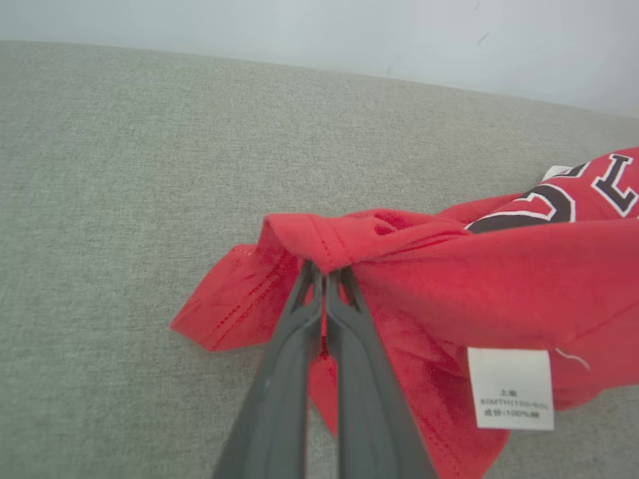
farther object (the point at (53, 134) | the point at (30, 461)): the point at (53, 134)
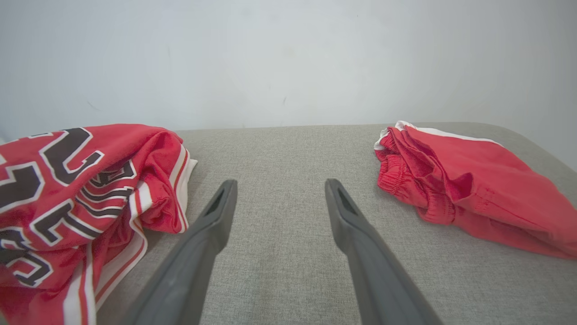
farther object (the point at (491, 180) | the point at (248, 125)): the point at (248, 125)
